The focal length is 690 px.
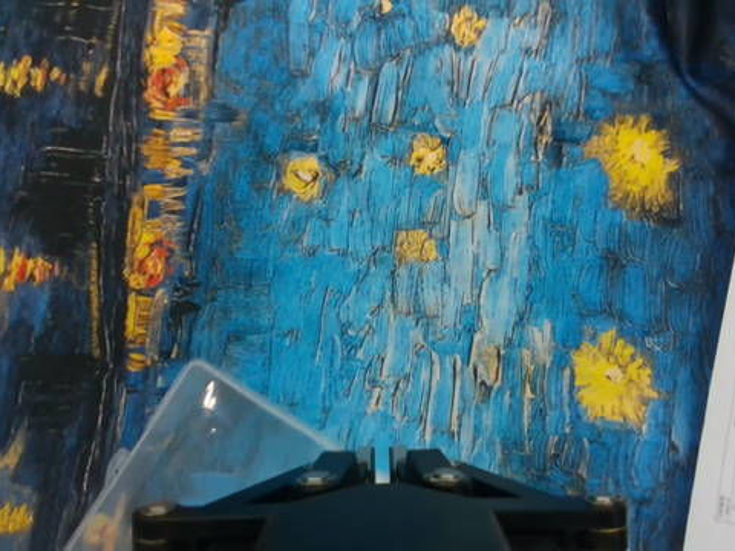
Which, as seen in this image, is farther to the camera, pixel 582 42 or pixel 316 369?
pixel 582 42

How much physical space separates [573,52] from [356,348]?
0.21m

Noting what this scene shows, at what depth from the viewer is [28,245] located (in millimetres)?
383

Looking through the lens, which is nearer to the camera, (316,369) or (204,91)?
(316,369)

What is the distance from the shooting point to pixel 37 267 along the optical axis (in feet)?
1.25

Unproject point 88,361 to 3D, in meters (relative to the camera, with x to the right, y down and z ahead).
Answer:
(-0.147, 0.046, 0.372)

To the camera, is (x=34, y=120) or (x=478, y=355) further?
(x=34, y=120)

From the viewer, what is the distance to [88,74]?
39.8 centimetres

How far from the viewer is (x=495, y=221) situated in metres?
0.38

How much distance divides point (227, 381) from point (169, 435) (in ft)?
0.13

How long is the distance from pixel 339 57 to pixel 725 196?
0.23 m

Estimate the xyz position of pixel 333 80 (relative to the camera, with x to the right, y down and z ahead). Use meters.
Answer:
(-0.019, -0.111, 0.392)

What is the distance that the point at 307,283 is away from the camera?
0.38 m

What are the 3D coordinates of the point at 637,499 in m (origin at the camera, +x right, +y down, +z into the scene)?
(0.140, 0.116, 0.356)

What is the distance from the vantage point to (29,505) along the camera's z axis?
361 mm

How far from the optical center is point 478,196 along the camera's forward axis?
38.2 cm

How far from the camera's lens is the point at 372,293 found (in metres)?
0.38

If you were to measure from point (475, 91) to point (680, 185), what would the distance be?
127 millimetres

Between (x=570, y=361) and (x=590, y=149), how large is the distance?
120mm

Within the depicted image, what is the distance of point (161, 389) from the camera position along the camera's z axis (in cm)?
36.9

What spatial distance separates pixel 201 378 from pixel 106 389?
49mm
